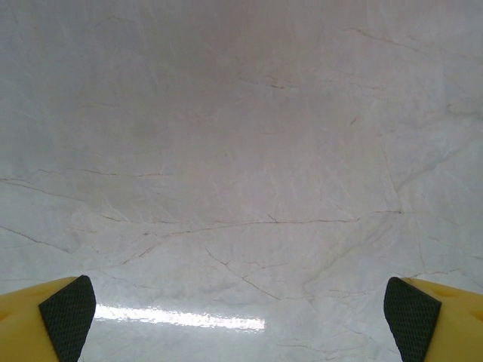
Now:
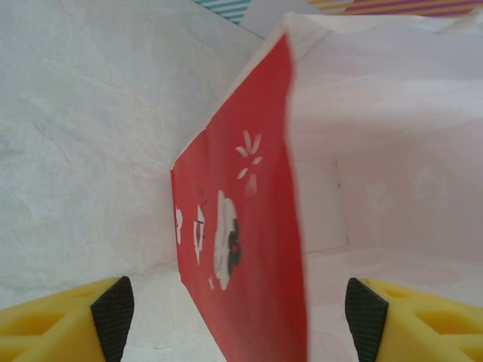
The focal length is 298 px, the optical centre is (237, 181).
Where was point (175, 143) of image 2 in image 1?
out of view
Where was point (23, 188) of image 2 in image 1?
out of view
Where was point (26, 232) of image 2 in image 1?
out of view
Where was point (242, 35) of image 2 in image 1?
out of view
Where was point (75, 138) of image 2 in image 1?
out of view
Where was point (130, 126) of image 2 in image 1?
out of view
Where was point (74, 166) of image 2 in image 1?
out of view
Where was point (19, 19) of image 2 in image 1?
out of view
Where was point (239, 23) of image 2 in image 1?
out of view
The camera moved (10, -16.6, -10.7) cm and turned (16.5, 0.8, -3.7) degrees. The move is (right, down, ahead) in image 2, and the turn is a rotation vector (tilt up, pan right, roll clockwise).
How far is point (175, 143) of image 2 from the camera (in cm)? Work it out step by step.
Same point in image 1: out of view, so can't triangulate
Depth by eye ~ 32.0 cm
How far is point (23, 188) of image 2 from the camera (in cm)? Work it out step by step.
Same point in image 1: out of view, so can't triangulate
Depth by eye ~ 27.1 cm
